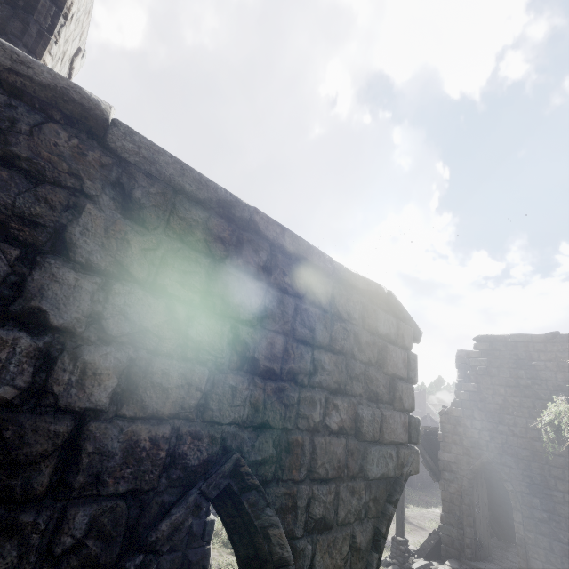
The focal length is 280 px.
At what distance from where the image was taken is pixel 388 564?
40.3 ft

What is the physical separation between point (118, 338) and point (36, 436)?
2.01 feet

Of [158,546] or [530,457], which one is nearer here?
[158,546]

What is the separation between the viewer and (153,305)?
6.57 feet

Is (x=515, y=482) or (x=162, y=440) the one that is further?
(x=515, y=482)

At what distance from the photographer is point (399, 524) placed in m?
12.9

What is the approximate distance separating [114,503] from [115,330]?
101 centimetres

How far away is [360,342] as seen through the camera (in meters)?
3.59

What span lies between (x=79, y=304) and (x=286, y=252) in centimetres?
184

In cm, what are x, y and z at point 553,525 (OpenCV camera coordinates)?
(1026, 921, 1085)

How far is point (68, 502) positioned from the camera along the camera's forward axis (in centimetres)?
154

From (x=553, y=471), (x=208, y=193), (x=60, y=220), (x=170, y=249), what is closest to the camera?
(x=60, y=220)

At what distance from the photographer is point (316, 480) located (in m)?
2.73

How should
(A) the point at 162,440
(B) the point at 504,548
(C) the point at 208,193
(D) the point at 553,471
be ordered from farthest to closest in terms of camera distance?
(B) the point at 504,548, (D) the point at 553,471, (C) the point at 208,193, (A) the point at 162,440

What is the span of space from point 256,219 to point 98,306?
151 centimetres

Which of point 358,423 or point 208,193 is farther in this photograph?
point 358,423

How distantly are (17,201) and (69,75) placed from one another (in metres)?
6.47

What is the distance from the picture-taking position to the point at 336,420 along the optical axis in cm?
306

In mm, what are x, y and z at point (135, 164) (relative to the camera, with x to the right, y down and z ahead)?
(-1085, -877, 2072)

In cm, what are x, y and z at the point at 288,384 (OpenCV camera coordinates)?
(4, 95, 270)

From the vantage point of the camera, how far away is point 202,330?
221cm

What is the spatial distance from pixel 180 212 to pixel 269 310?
3.79ft

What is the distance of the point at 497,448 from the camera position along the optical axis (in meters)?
12.7
